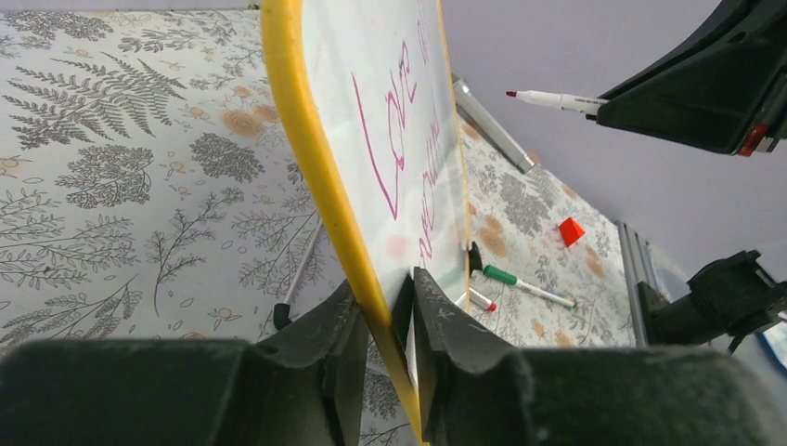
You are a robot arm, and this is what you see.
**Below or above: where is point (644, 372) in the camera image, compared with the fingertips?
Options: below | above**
below

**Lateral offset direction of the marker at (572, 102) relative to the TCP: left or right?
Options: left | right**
right

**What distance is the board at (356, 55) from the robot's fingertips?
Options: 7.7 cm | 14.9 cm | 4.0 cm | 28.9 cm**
7.7 cm

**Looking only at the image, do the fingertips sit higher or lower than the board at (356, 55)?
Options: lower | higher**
lower

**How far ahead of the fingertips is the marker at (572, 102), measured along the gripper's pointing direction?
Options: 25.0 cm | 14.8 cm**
14.8 cm

